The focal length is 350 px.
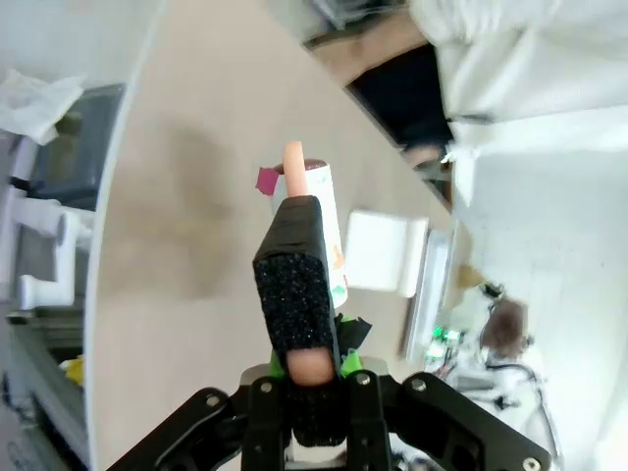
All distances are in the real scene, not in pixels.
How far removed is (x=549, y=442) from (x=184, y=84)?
1431mm

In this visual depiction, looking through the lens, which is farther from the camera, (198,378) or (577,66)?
(577,66)

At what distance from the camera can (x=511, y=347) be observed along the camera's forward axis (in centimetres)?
88.7

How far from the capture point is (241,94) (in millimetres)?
276

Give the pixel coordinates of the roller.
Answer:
(329, 221)

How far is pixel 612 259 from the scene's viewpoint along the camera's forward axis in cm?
288.3

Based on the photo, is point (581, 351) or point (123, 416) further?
point (581, 351)

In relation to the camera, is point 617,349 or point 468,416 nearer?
point 468,416

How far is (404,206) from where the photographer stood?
71.2cm

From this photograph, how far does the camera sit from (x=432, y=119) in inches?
27.17

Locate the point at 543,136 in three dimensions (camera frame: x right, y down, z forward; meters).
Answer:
(0.450, -0.236, 0.594)

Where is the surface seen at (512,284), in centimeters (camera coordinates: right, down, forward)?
(208.1, 33.2, 345.8)

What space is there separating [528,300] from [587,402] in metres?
1.417

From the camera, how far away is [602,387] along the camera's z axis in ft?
9.166

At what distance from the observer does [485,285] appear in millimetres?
2321

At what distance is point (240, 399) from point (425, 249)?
0.821 meters

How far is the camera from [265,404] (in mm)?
98

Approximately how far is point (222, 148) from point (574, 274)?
3.989 meters
